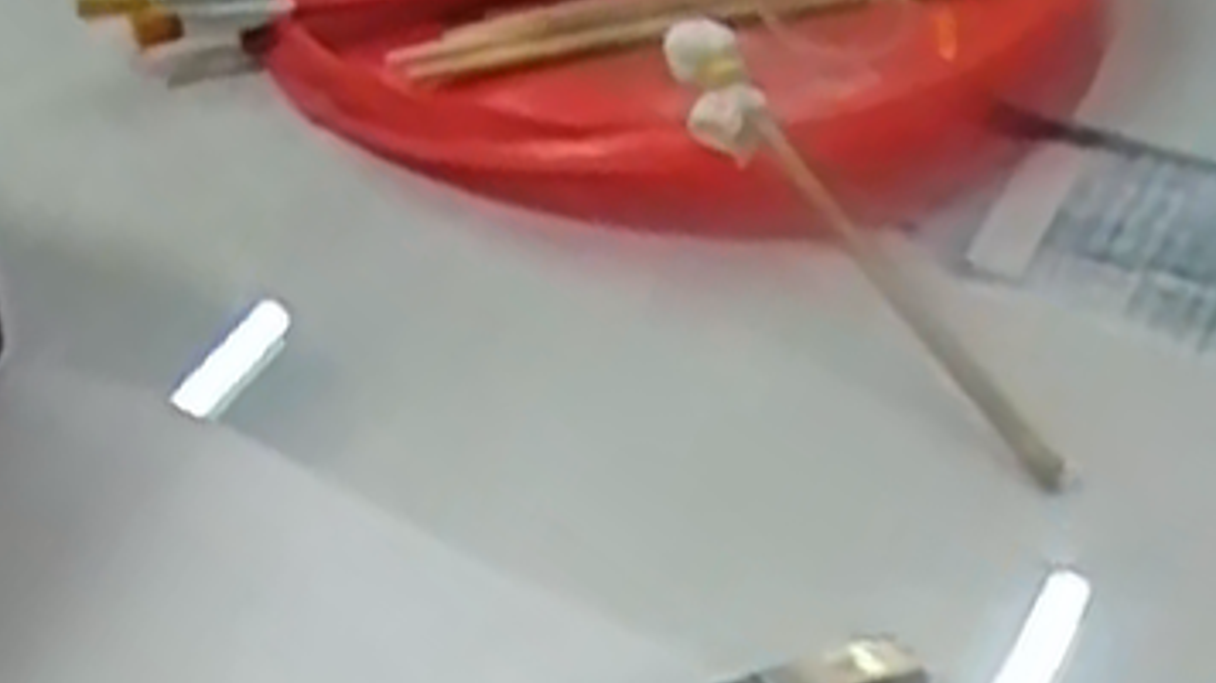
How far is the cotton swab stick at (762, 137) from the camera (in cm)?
54.5
